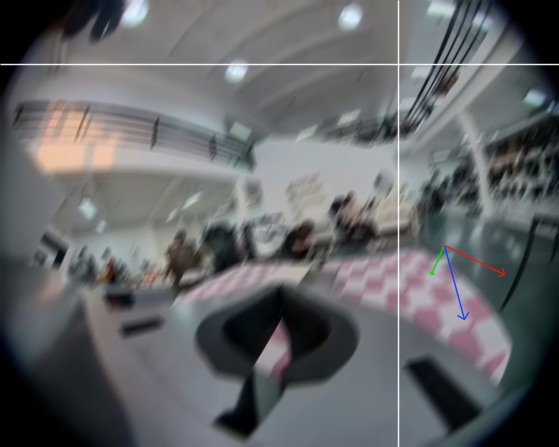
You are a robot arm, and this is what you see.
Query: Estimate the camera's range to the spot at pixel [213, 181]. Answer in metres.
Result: 3.61 m
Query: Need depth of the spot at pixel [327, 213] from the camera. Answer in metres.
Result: 3.21 m
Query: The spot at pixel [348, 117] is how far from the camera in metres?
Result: 5.43 m
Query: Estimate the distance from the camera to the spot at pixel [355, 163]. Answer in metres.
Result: 2.85 m
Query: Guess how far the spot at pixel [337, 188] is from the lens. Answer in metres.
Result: 3.08 m
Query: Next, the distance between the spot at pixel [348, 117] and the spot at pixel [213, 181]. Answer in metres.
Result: 7.13 m
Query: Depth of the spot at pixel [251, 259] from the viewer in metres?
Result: 2.83 m
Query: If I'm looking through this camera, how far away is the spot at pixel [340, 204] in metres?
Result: 2.96 m
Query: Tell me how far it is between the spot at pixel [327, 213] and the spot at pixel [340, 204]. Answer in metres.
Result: 0.39 m
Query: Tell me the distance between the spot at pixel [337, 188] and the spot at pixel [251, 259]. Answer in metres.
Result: 2.65 m
